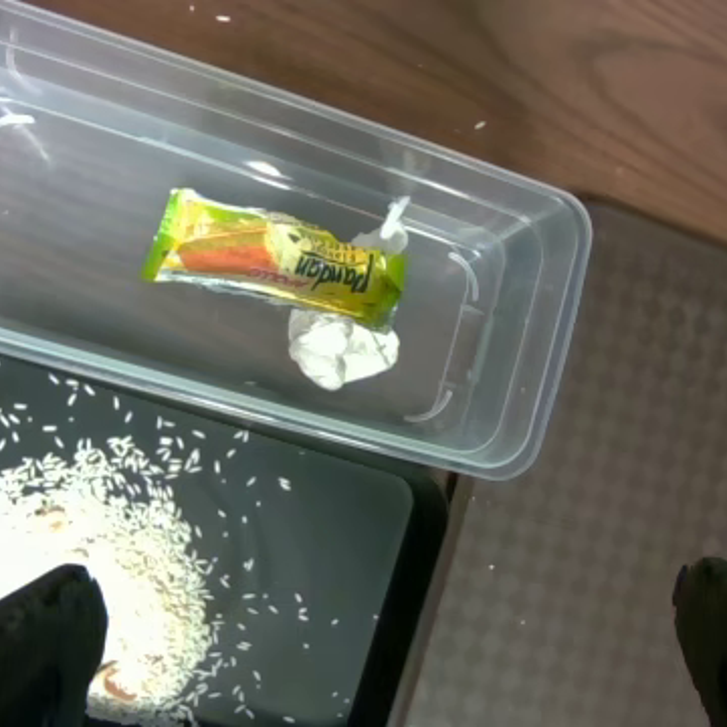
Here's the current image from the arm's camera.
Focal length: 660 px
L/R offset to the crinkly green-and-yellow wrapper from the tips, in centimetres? 7.9 centimeters to the left
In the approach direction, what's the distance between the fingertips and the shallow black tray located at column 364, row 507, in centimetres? 23.0 centimeters
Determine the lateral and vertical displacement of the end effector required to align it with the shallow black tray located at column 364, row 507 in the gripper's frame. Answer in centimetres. 1.1 centimeters to the left, 16.6 centimeters down
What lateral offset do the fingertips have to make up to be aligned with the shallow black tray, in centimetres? 1.1 centimeters to the left
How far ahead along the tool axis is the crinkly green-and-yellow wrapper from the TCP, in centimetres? 25.7 centimeters
